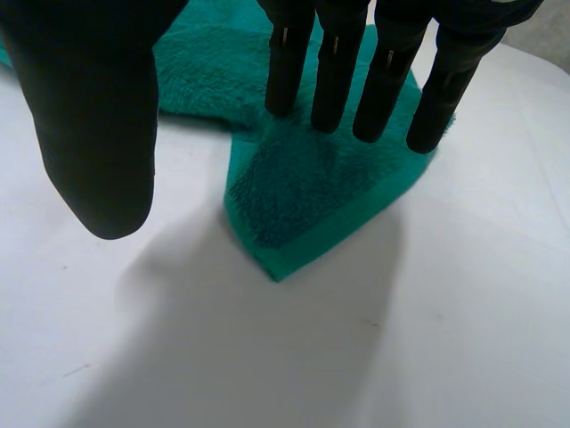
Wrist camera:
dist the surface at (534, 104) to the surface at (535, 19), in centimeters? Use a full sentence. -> The segment joining the surface at (534, 104) and the surface at (535, 19) has a length of 28.7cm.
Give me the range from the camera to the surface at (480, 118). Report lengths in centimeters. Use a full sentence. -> The surface at (480, 118) lies at roughly 32.2cm from the camera.
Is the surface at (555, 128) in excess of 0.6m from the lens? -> Nope.
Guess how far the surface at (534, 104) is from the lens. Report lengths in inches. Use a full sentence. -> From where the picture was taken, the surface at (534, 104) is about 15.7in away.
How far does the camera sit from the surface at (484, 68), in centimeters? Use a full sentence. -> The z-distance from the camera to the surface at (484, 68) is 45.2cm.
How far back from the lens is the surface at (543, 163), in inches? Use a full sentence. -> The estimated depth of the surface at (543, 163) from the camera is 11.5in.
